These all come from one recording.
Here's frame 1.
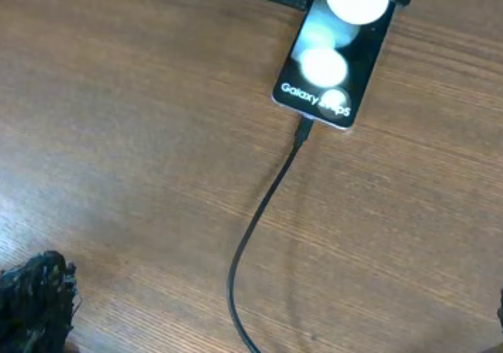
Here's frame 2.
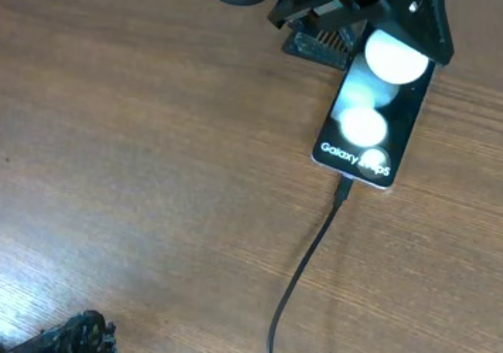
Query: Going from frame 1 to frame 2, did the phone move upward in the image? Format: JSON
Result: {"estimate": "no"}
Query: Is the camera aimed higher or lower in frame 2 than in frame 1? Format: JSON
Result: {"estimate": "higher"}
